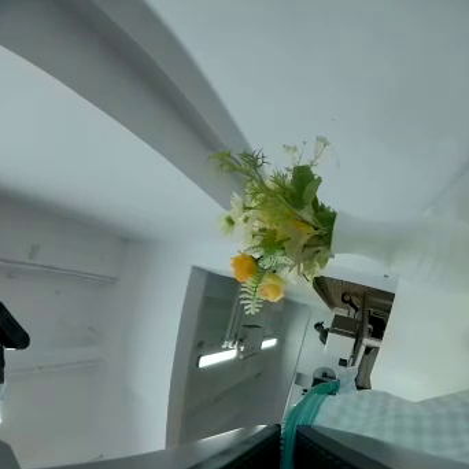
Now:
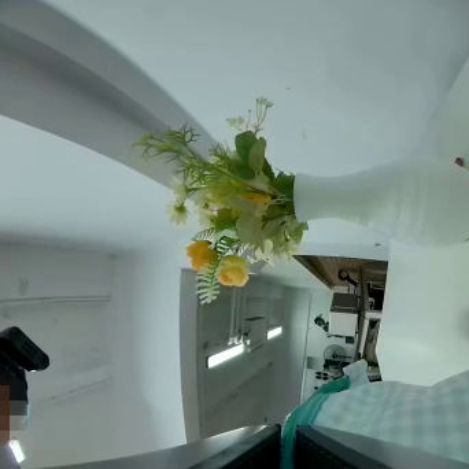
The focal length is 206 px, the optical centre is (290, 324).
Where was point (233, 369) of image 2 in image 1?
[223, 373]
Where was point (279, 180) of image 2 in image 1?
[322, 214]
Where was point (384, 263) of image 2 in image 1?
[390, 295]
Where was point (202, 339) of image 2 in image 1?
[198, 338]
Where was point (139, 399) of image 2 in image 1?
[125, 386]
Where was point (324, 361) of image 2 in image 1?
[313, 379]
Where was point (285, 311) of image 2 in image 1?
[283, 324]
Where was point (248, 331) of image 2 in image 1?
[244, 337]
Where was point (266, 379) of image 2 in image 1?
[253, 388]
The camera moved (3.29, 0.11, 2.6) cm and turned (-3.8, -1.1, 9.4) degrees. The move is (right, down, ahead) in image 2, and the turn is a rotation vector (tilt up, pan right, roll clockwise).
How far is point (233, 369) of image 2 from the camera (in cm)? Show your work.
In image 1: (223, 373)
Lens distortion: small
With the camera's turn undone = (223, 373) rotated by (3.8, 1.1, -9.4) degrees = (236, 368)
Parallax in x = 236 - 233 = 3 px, too small to triangulate
Estimated depth ≈ 413.9 cm
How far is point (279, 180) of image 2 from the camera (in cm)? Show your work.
In image 1: (322, 214)
Lens distortion: too large to triangulate
Estimated depth ≈ 19.9 cm
